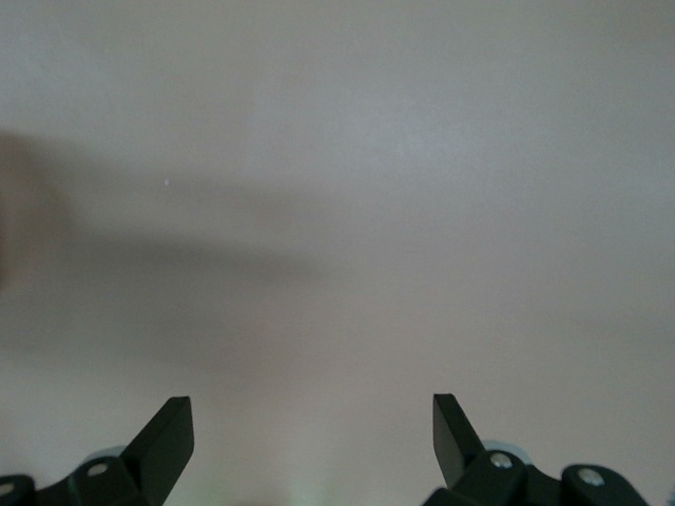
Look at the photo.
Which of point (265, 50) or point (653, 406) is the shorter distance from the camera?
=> point (265, 50)
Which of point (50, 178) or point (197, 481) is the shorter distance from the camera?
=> point (50, 178)
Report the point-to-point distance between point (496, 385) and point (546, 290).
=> 16.0 cm
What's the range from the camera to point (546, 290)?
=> 57.3 cm
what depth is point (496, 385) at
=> 60.8 cm
